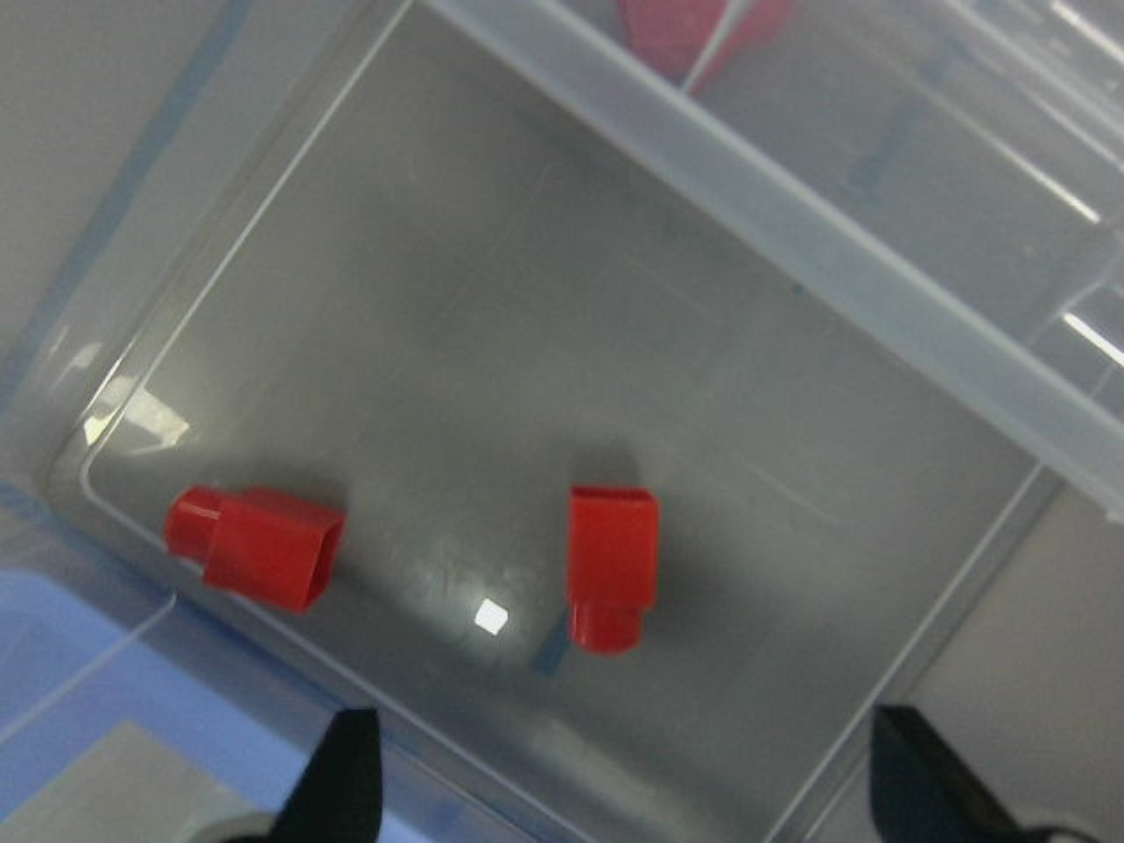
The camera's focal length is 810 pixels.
how wide would u say the red block at [615, 522] is
Tell me briefly.
Answer:
I'd put it at 30 millimetres.
length the red block at [615, 522] please
Tell me briefly.
Answer:
Looks like 59 millimetres.
What is the depth value of the red block at [615, 522]? Tell me briefly.
Answer:
Close to 287 millimetres.
